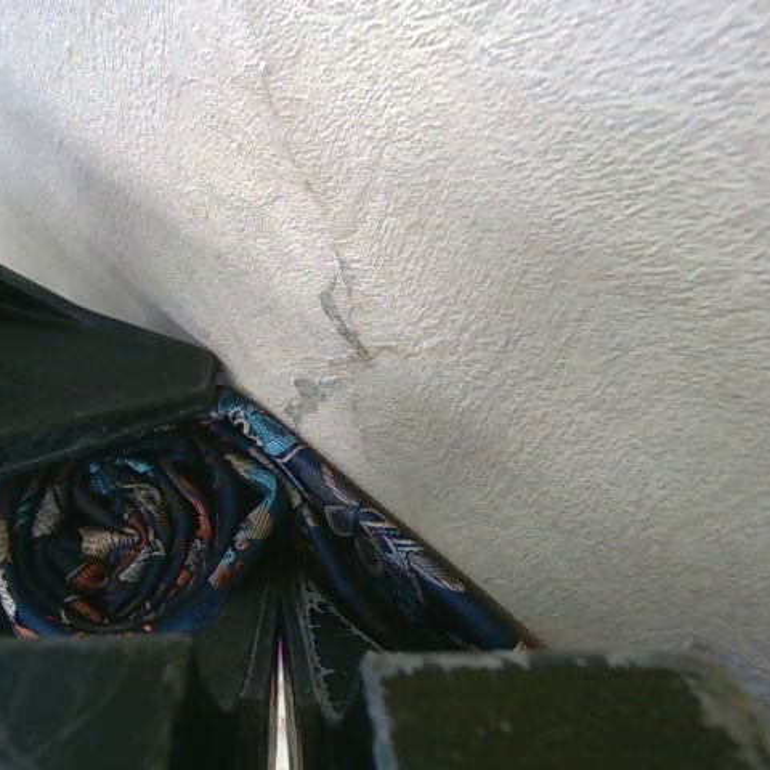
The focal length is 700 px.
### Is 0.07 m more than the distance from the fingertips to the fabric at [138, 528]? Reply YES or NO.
YES

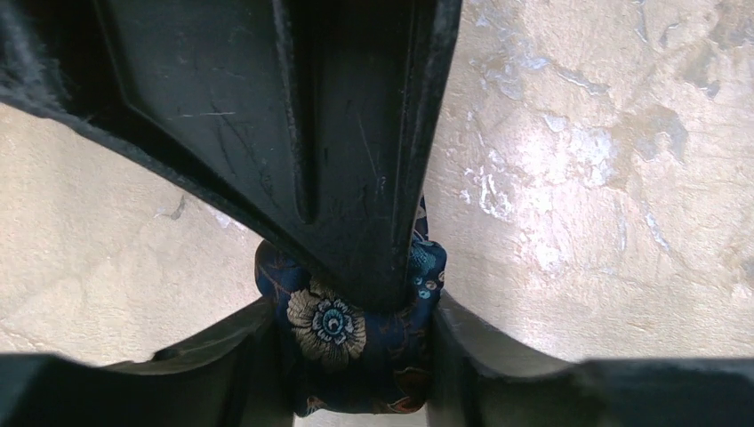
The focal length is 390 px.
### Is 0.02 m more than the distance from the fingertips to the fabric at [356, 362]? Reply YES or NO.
NO

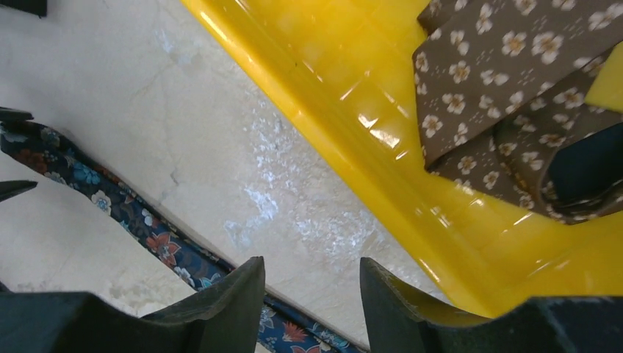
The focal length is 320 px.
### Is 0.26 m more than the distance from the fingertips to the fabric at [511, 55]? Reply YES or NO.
YES

